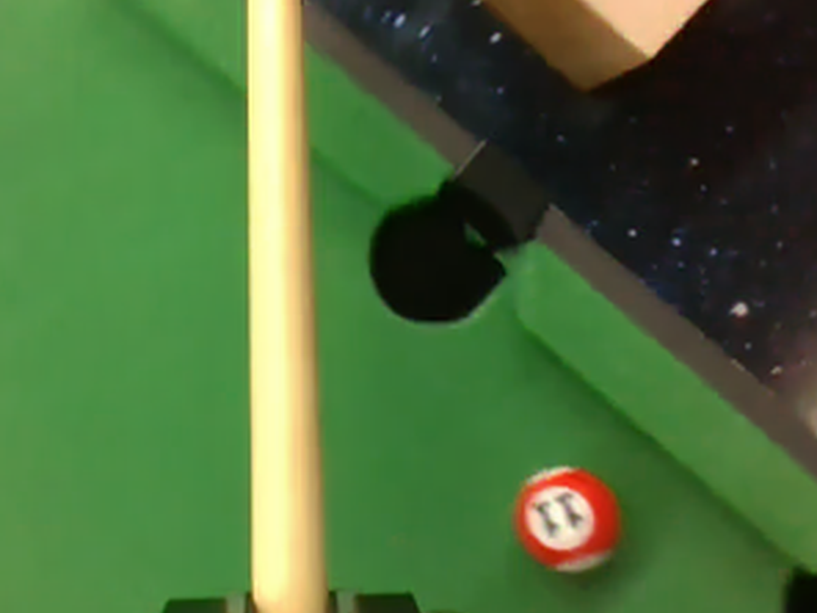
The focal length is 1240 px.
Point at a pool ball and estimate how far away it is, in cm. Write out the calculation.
Pixel: (564, 514)
Opposite edges: (529, 481), (605, 557)
Apparent size = √((605 − 529)² + (557 − 481)²) = 107 px
Actual size ≈ 2.5 cm
Depth = focal length × actual size / apparent size = 1240 × 2.5 / 107 = 29.0 cm
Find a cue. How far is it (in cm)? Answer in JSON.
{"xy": [288, 548], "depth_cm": 16.3}
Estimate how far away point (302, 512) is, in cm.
16.6
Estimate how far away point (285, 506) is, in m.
0.166
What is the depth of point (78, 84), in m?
0.313
